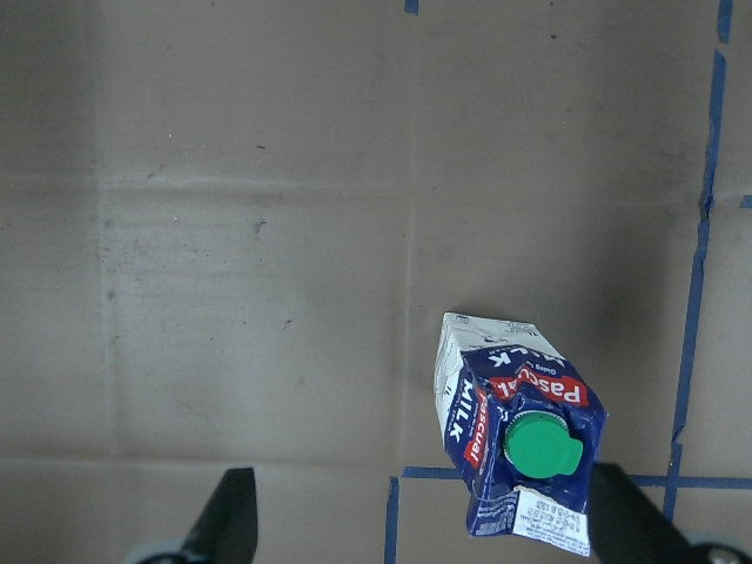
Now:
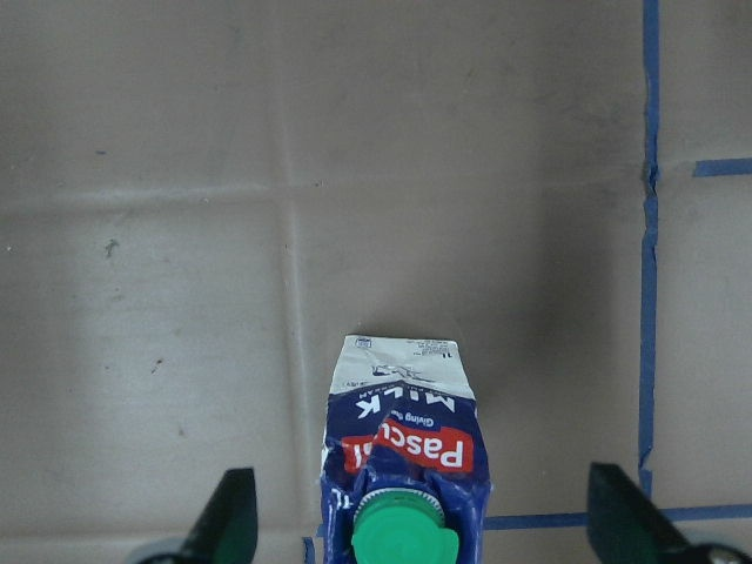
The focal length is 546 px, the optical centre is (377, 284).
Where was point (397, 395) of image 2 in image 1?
[524, 352]
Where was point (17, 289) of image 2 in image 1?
[178, 252]
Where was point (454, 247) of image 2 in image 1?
[540, 247]
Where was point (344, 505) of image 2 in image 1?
[504, 418]
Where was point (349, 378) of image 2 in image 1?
[468, 342]
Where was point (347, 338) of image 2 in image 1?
[447, 315]
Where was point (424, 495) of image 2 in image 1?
[557, 417]
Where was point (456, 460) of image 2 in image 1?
[575, 397]
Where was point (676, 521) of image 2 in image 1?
[698, 487]
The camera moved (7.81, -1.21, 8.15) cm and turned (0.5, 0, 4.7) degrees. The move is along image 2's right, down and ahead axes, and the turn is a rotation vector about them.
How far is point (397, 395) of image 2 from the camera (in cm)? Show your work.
Match in image 1: (524, 352)
Lens distortion: small
With the camera's turn undone = (524, 352) rotated by (-0.5, 0, -4.7) degrees = (529, 345)
Disparity in x = 529 - 397 = 132 px
Pixels from centre = 529 - 377 = 152 px
Depth = (focal length * move right - pixels from centre * move ahead) / disparity = (546 * 7.81 - 152 * 8.15) / 132 = (4264.26 - 1238.8) / 132 = 3025.46 / 132 = 22.9 cm
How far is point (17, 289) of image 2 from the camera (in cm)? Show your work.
Match in image 1: (178, 252)
Lens distortion: small
With the camera's turn undone = (178, 252) rotated by (-0.5, 0, -4.7) degrees = (176, 273)
Disparity in x = 176 - 17 = 159 px
Pixels from centre = 176 - 377 = -201 px
Depth = (focal length * move right - pixels from centre * move ahead) / disparity = (546 * 7.81 - (-201) * 8.15) / 159 = (4264.26 - (-1638.15)) / 159 = 5902.41 / 159 = 37.1 cm
